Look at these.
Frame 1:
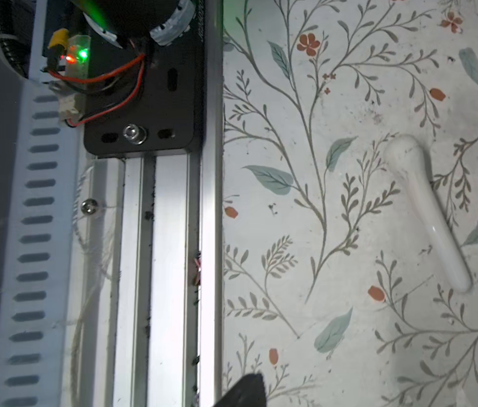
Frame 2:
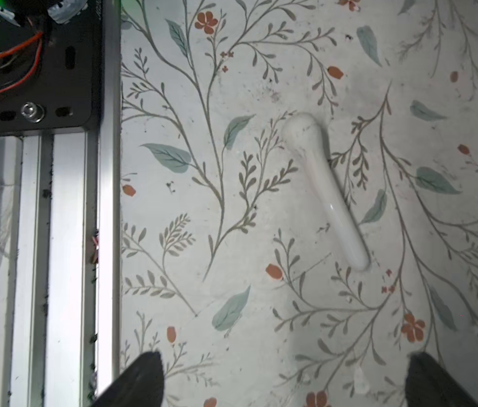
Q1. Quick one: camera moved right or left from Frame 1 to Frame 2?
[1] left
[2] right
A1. 2

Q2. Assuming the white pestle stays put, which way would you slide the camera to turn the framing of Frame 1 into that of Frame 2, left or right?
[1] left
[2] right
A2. 2

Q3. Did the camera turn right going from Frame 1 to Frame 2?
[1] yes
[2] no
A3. 1

